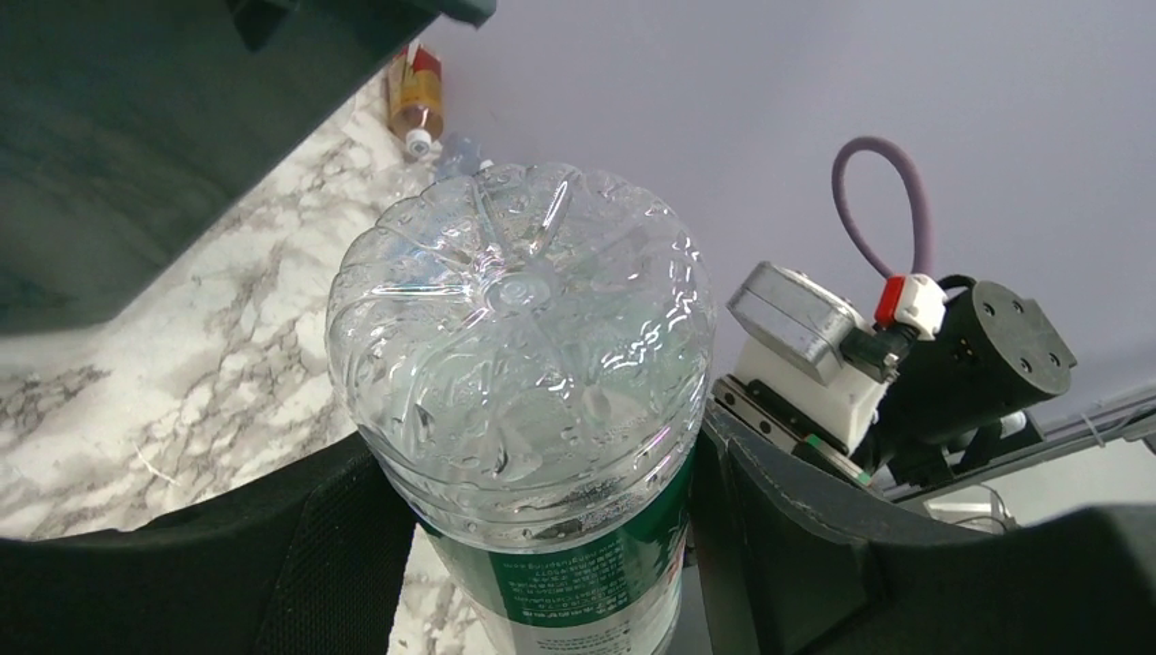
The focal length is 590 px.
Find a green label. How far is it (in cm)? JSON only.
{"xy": [551, 590], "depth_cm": 10.1}
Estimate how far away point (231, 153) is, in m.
0.28
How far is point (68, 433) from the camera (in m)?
0.35
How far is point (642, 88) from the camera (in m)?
0.79
